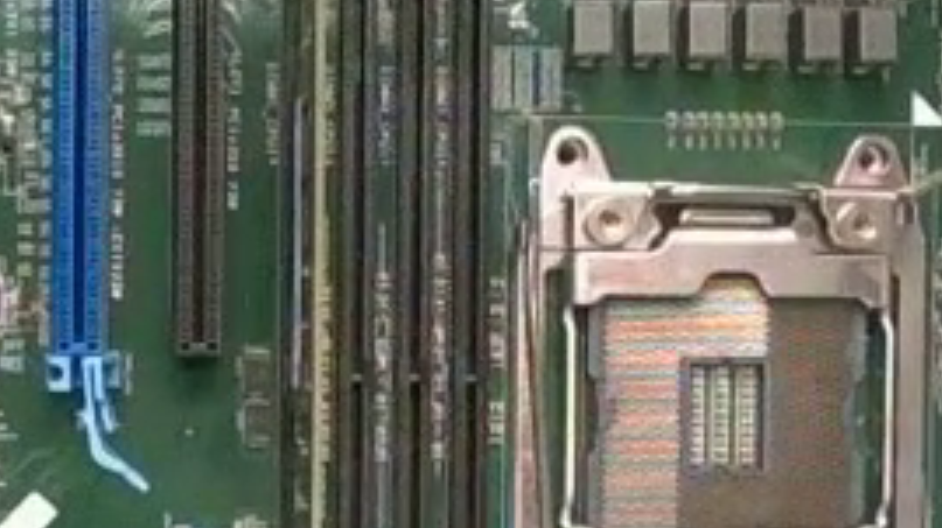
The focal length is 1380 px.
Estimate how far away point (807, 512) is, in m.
0.250
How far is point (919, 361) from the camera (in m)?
0.252
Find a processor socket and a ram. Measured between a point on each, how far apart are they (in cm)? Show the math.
Processor socket: pixel (723, 389), depth ≈ 24.9 cm
Ram: pixel (306, 326), depth ≈ 23.8 cm
Gap across the image ≈ 7.6 cm
Depth gap = 24.9 - 23.8 = 1.1 cm
Straight-line distance = √(gap across the image² + depth gap²) = √(7.6² + 1.1²) = 7.7 cm
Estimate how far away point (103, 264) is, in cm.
24.0
